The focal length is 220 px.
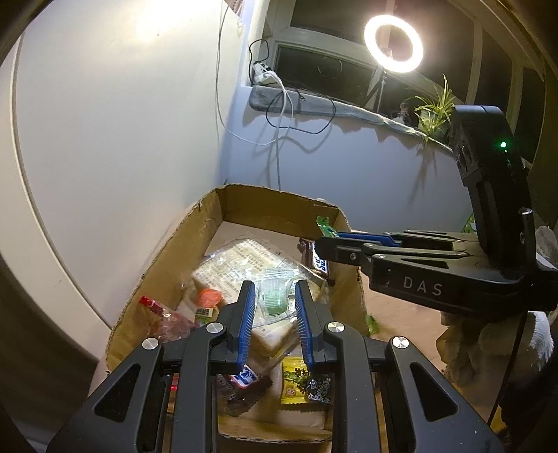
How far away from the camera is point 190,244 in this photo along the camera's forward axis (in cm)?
21.3

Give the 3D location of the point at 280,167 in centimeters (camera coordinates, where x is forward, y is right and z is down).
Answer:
(68.7, 1.9, -21.0)

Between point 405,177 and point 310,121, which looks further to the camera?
point 405,177

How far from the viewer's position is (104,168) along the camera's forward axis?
136mm

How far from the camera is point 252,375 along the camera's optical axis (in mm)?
129

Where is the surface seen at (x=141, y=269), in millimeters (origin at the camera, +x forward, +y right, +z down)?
(228, -168, 49)

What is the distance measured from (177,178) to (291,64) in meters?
1.237

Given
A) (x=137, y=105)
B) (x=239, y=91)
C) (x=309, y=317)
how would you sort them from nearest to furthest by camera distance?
(x=309, y=317), (x=137, y=105), (x=239, y=91)

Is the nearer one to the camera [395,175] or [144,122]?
[144,122]

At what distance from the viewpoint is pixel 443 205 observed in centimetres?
72.1

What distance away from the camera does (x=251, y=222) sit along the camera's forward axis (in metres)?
0.301

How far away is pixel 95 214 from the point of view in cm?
13.4

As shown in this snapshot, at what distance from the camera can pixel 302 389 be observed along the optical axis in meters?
0.130

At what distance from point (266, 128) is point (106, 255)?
23.01 inches

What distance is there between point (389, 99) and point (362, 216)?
962mm

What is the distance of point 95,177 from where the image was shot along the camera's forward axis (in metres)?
0.126

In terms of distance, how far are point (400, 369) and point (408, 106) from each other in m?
1.568
